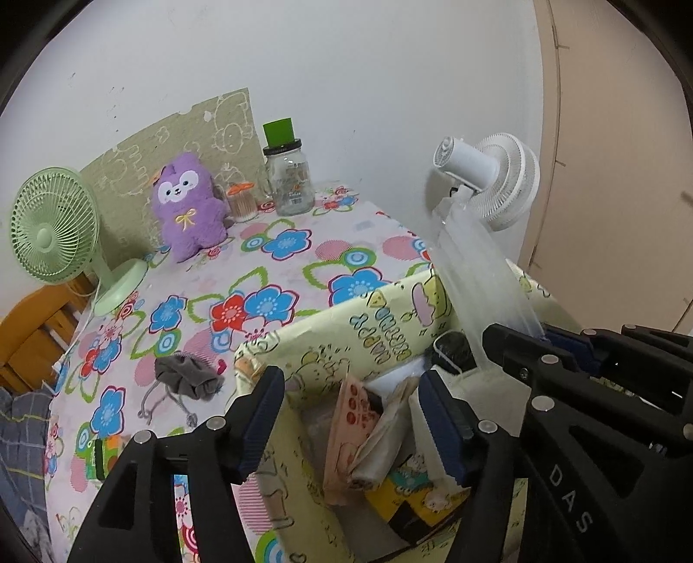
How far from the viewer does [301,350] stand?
158mm

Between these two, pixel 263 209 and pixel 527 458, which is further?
pixel 263 209

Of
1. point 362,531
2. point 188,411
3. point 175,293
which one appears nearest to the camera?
point 362,531

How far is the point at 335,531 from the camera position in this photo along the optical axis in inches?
4.29

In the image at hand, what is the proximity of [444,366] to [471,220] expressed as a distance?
0.318ft

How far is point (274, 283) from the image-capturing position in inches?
13.63

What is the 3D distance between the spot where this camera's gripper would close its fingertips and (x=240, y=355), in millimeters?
62

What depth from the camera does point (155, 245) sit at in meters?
0.52

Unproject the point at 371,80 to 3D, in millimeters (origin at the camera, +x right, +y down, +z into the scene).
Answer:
(54, -542, 482)

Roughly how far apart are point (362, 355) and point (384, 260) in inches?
7.74

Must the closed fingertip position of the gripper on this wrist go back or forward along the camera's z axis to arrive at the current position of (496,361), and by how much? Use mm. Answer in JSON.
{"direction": "back", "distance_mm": 19}

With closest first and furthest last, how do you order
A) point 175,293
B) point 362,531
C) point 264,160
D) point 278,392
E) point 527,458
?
point 527,458, point 278,392, point 362,531, point 175,293, point 264,160

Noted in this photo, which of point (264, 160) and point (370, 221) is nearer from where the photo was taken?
point (370, 221)

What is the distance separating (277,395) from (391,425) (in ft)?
0.28

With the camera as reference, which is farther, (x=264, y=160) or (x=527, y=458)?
(x=264, y=160)

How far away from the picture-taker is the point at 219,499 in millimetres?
45

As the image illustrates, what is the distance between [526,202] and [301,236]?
1.691 ft

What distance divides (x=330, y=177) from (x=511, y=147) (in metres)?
0.48

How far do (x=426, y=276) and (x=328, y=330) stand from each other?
0.235ft

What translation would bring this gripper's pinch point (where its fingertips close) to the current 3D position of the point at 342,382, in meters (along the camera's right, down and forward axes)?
(-0.005, 0.022, 0.053)

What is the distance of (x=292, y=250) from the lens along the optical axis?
1.302 ft

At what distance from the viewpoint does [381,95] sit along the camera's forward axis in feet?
1.69

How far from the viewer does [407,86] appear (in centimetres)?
51.7

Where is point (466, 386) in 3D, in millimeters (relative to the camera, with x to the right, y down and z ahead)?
(71, 51, 146)

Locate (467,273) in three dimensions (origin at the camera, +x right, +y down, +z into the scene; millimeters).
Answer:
(67, -16, 140)

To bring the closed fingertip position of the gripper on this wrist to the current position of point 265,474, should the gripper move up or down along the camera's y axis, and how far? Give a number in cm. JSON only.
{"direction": "down", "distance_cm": 3.8}

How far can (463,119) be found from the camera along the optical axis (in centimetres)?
62.4
